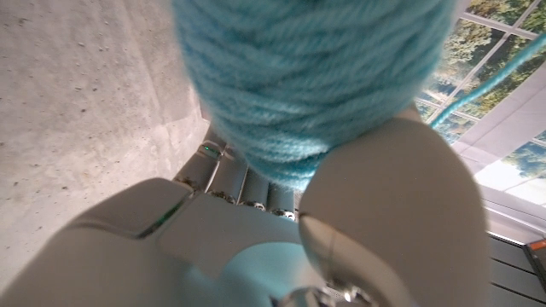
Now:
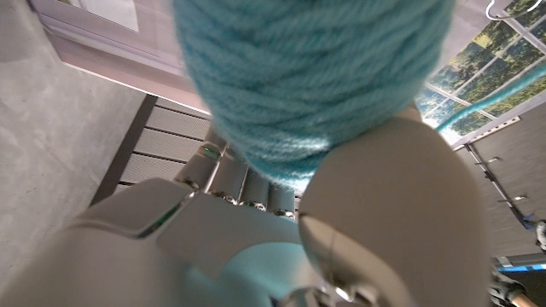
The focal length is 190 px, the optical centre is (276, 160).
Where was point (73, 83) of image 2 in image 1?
[202, 131]
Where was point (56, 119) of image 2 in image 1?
[189, 154]
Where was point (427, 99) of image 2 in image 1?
[538, 156]
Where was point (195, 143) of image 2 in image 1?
hidden
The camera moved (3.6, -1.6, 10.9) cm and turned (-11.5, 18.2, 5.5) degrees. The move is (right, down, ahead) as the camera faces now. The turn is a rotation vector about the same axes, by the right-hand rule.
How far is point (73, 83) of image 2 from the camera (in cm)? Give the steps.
Same point in image 1: (202, 131)
Lens distortion: small, but non-square pixels can throw off triangulation
Estimated depth ≈ 76.3 cm
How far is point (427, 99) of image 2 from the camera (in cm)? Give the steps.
Same point in image 1: (538, 156)
Lens distortion: small
Corrected for the turn = (538, 156) rotated by (11.5, -18.2, -5.5) degrees = (415, 107)
Shift in x = 415 - 427 = -12 px
Pixels from centre = 415 - 276 = 139 px
Depth = (focal length × move right - pixels from centre × move ahead) / shift = (190 × 3.6 - 139 × 10.9) / (-12) = (684 - 1515.1) / (-12) = -831.1 / (-12) = 69.3 cm
